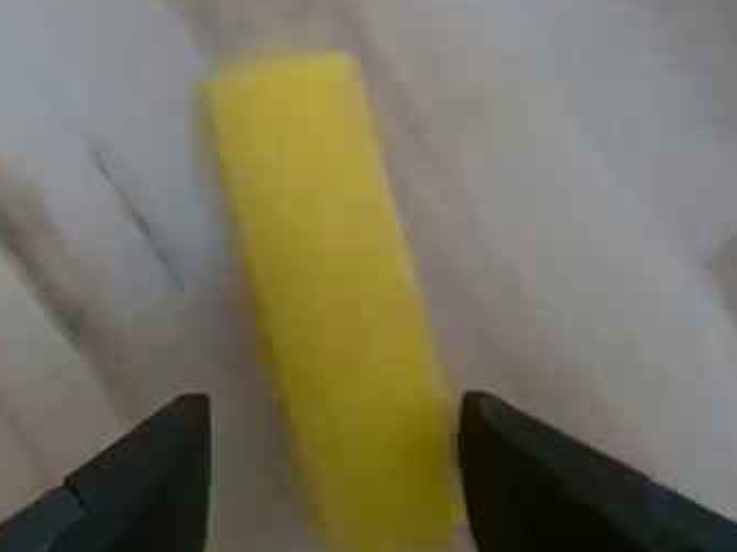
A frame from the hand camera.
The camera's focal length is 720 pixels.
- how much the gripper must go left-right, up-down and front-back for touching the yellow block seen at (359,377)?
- 0.4 cm to the right, 0.7 cm up and 0.3 cm forward in the hand's frame.
